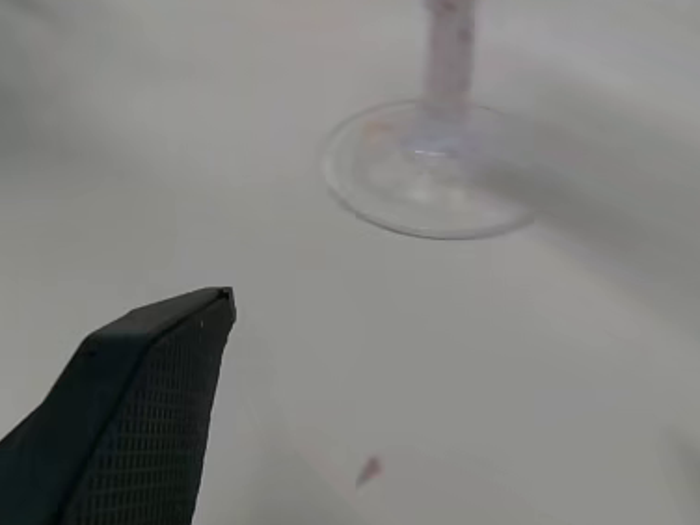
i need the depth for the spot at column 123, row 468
About 2.7in.
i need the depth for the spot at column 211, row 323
About 3.7in.
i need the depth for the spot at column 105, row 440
About 2.6in.
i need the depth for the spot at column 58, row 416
About 2.6in.
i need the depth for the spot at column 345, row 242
About 7.3in.
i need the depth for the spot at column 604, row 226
About 7.4in.
